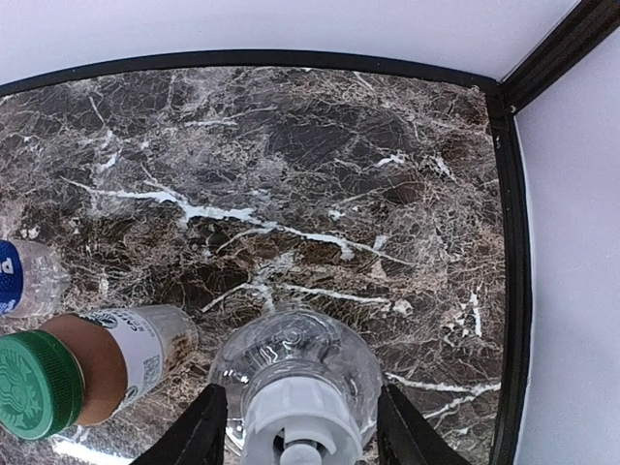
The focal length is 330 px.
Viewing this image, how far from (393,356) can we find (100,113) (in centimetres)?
35.1

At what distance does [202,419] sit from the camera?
7.1 centimetres

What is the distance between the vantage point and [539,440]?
24.9 centimetres

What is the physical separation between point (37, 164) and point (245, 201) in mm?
232

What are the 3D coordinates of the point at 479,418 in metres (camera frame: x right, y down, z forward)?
(0.163, 0.169, 0.240)

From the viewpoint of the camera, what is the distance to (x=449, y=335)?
9.94 inches

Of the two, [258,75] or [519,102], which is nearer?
[258,75]

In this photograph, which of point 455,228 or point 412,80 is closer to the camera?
point 455,228

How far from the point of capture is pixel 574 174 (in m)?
0.25

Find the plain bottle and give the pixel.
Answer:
(290, 338)

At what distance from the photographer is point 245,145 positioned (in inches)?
10.71

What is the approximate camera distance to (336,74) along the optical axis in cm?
28.8

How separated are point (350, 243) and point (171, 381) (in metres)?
0.18

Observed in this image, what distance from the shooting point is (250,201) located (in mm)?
264

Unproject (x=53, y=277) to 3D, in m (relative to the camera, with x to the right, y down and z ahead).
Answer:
(-0.216, 0.039, 0.233)

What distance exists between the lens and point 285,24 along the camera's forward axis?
27.4 centimetres

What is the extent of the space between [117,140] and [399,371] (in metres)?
0.32
